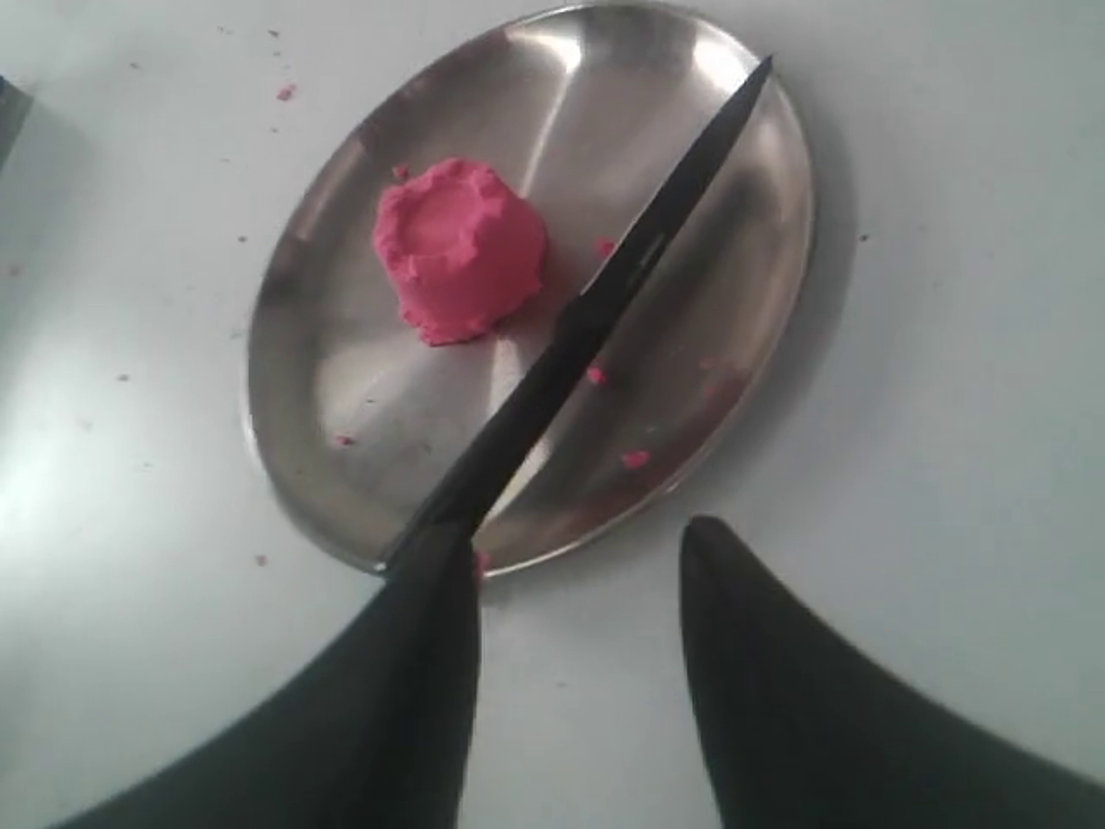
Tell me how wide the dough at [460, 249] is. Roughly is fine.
7 centimeters
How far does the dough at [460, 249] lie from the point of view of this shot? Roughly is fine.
33 centimeters
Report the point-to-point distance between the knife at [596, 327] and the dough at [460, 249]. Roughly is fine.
6 centimeters
